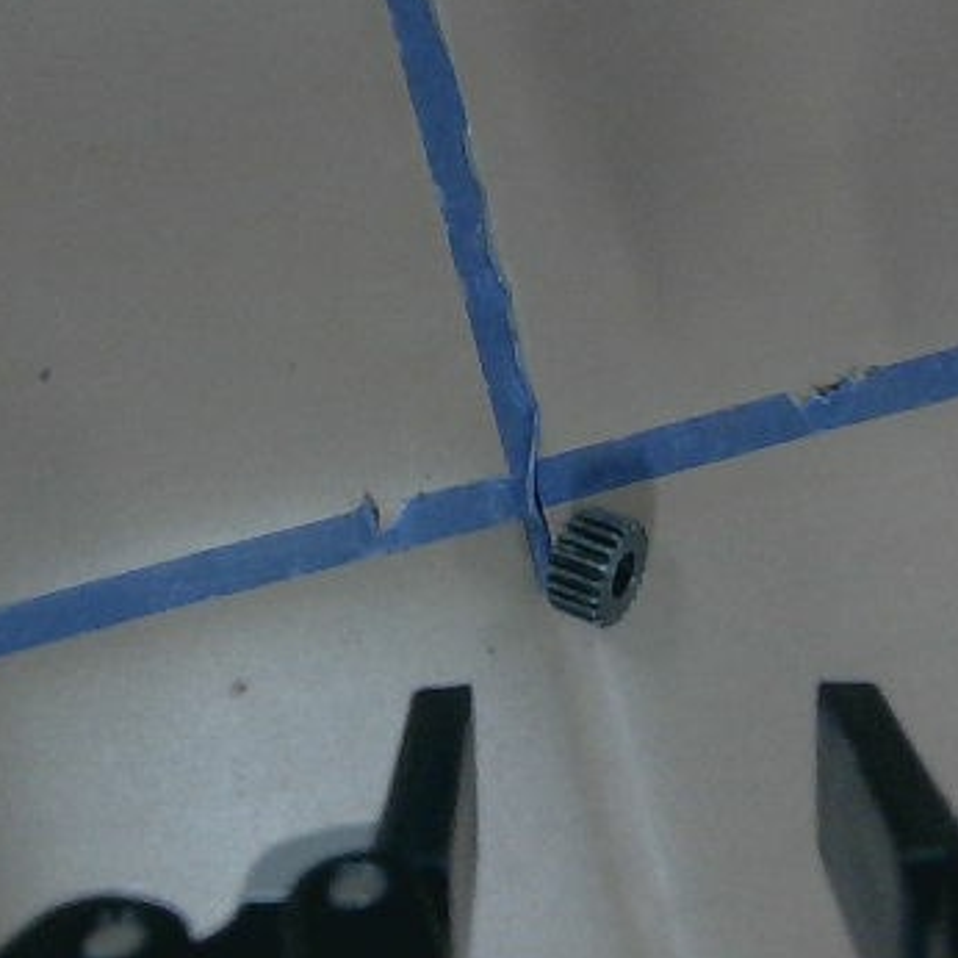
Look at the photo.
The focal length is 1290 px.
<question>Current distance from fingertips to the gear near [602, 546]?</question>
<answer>Approximately 9.8 centimetres.</answer>
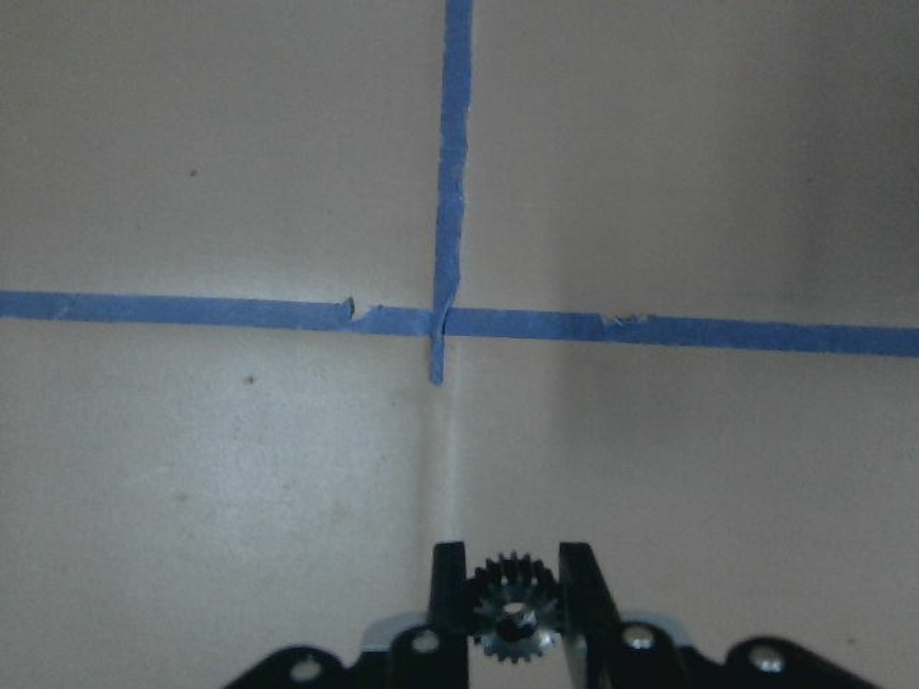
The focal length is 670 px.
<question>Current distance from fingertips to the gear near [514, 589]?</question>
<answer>Approximately 1.4 centimetres.</answer>
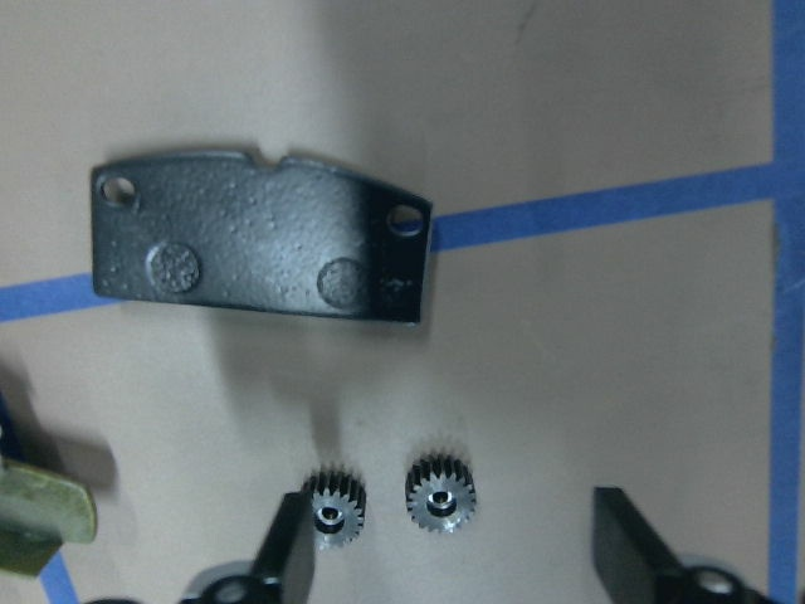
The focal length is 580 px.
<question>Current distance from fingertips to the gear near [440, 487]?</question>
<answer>Approximately 2.4 centimetres.</answer>
